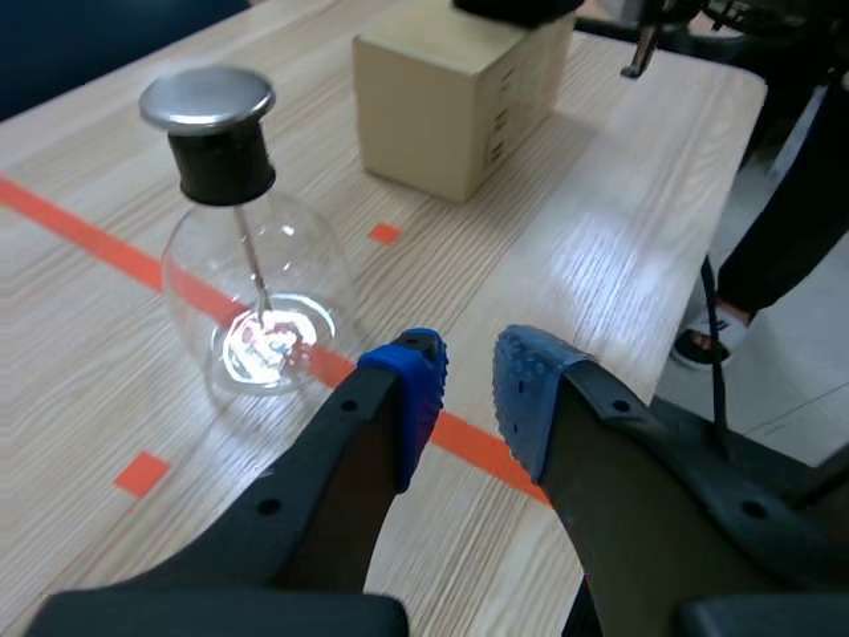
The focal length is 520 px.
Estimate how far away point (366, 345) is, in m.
0.313
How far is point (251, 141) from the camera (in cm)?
20.4
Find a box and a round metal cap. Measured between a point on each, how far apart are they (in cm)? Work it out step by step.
Box: pixel (455, 85), depth ≈ 33.6 cm
Round metal cap: pixel (195, 102), depth ≈ 19.1 cm
Gap in the image plane ≈ 12.7 cm
Depth gap = 33.6 - 19.1 = 14.5 cm
Distance = sqrt(gap in the image plane^2 + depth gap^2) = sqrt(12.7^2 + 14.5^2) = 19.3 cm
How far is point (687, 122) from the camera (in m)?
0.481
